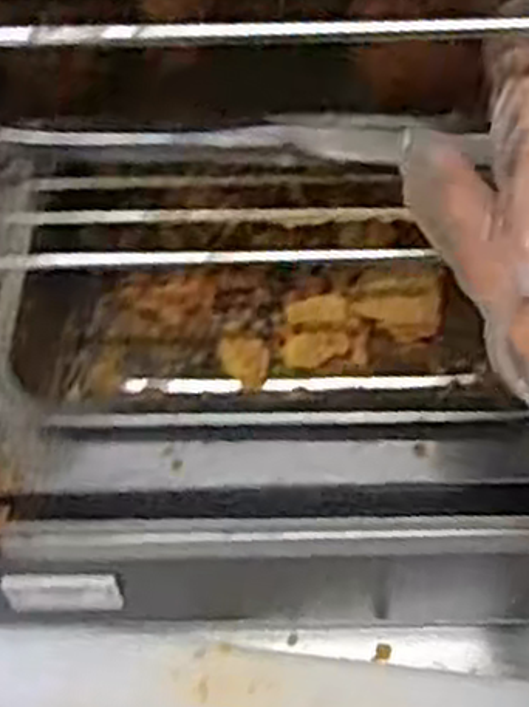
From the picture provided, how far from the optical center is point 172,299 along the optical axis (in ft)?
2.14

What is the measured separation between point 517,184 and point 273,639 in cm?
36.0

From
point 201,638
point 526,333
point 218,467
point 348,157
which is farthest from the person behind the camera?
point 201,638

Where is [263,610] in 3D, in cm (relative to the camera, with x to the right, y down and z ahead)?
(-0.1, 14.9, 67.7)

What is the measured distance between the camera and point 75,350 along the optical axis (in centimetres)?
63.3

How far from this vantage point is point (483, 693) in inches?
24.13

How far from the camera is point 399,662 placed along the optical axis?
0.65 meters

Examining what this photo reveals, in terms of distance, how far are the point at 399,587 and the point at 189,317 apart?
0.644 feet

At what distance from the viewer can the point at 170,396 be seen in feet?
2.04

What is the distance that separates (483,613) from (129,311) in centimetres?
26.4

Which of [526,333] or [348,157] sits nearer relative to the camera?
[526,333]

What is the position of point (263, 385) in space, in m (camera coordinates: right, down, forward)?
(0.000, 0.017, 0.619)

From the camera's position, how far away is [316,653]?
26.27 inches

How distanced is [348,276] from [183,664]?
235 millimetres

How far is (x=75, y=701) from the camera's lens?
2.117 feet

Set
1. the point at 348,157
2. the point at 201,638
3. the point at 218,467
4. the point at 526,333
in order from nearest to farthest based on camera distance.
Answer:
the point at 526,333, the point at 348,157, the point at 218,467, the point at 201,638

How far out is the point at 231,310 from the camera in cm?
65.5

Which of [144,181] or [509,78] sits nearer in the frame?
[509,78]

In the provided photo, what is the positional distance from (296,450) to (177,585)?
5.20 inches

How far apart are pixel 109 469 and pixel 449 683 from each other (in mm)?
215

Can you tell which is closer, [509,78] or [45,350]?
[509,78]

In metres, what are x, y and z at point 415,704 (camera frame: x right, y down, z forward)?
(0.081, 0.188, 0.621)

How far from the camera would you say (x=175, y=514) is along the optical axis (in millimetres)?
590
